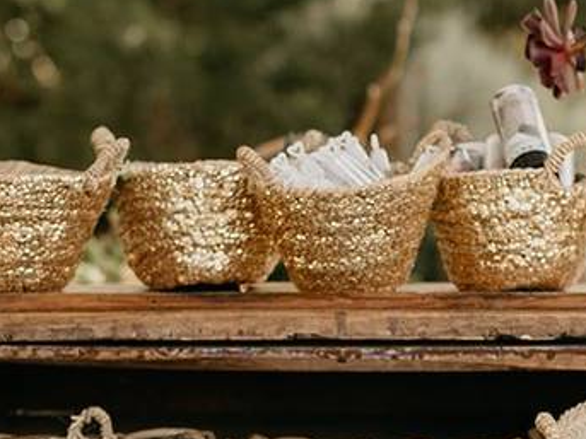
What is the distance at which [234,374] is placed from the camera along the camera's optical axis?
2488 mm

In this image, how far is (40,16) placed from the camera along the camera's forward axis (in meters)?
11.3

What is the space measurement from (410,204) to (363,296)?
126 mm

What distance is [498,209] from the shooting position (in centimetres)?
203

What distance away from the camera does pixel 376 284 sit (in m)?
2.06

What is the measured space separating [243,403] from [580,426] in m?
0.63

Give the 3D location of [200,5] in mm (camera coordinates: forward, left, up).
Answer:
(9974, 552, 1277)

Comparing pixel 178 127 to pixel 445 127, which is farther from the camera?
pixel 178 127

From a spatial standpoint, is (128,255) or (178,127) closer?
(128,255)

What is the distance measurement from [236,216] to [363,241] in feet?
0.61

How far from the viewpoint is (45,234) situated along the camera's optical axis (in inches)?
81.6

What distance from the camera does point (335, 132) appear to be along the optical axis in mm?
9003

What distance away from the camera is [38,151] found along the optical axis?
9759mm

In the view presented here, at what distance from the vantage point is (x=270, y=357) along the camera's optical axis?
6.64 feet

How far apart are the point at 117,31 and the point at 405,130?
2842 mm

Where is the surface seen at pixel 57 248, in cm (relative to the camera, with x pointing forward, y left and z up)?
(208, 29, -4)

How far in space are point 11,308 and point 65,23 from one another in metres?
8.12

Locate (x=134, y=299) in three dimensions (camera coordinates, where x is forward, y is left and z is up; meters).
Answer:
(2.06, 0.20, -0.10)

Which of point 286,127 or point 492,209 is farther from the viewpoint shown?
point 286,127

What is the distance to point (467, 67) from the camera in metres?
8.48

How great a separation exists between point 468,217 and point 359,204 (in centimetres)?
14
